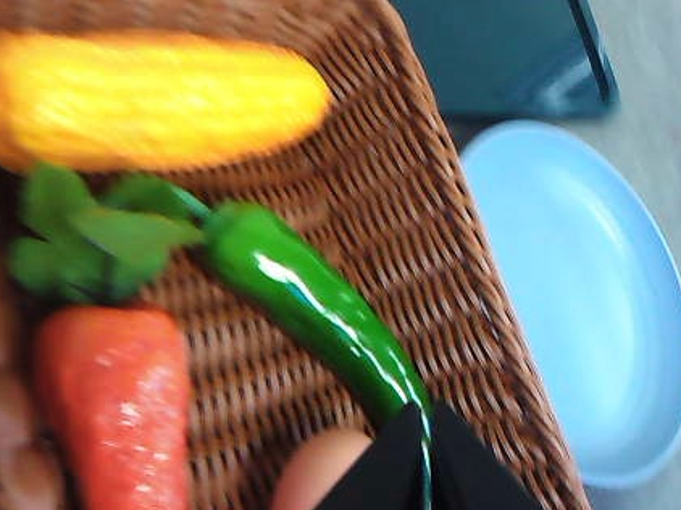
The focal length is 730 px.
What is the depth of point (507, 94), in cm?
45.1
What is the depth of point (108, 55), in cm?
22.8
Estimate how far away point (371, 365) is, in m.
0.280
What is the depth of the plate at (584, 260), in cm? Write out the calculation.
Actual size: about 21.0 cm
Opposite edges: (531, 121), (663, 465)
Size in pixels = sqrt((663 - 531)^2 + (465 - 121)^2) = 368 px
Distance from the camera = focal length * actual size / size in pixels = 730 * 21.0 / 368 = 41.7 cm
